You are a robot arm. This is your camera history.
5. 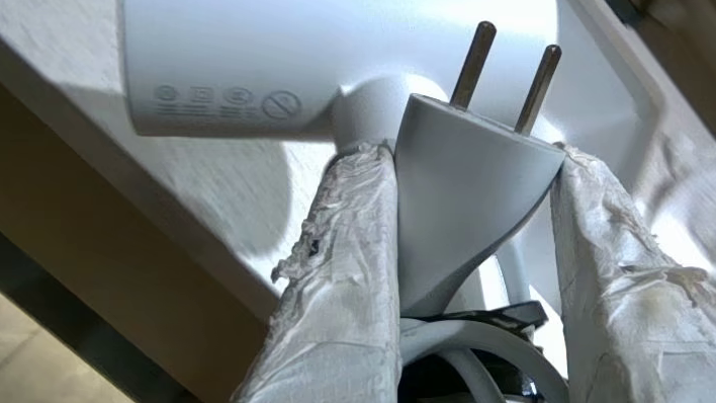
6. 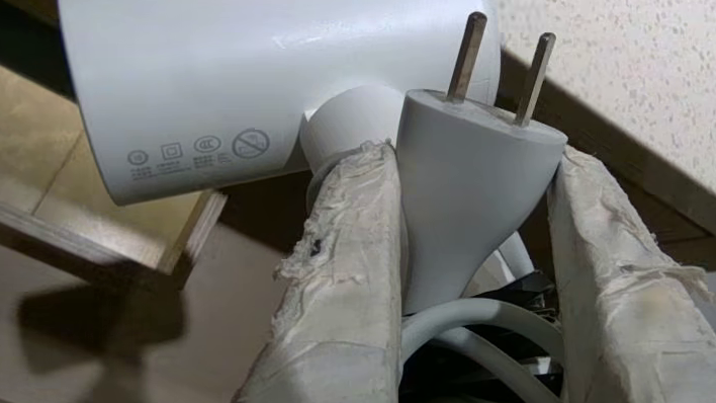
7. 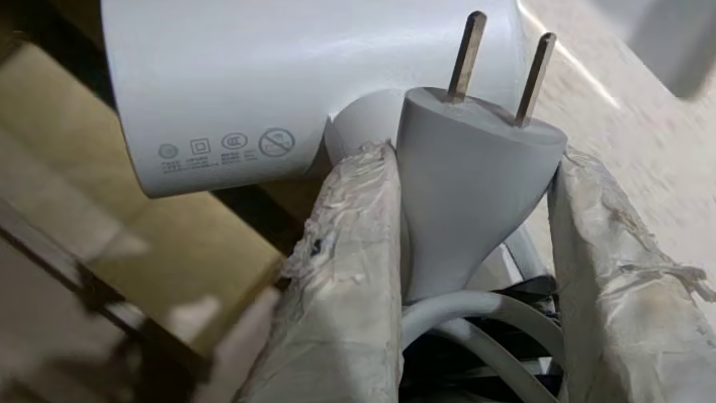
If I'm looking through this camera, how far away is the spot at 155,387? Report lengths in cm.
69.5
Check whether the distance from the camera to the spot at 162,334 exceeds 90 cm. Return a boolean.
false
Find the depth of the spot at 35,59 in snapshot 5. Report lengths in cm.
29.3
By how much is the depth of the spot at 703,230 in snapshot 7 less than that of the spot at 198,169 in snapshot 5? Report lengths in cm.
5.2
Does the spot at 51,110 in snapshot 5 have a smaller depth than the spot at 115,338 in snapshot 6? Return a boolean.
true
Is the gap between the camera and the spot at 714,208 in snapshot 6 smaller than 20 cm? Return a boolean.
false
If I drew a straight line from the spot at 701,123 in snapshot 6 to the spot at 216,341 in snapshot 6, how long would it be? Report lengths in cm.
56.7
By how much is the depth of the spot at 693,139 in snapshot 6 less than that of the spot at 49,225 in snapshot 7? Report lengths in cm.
38.1
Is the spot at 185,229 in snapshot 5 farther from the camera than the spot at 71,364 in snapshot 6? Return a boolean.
false
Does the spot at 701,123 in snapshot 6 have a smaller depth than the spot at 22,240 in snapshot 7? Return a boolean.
true
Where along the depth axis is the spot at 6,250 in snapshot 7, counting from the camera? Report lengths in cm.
67.6
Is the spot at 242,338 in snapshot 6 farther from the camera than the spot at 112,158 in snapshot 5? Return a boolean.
true
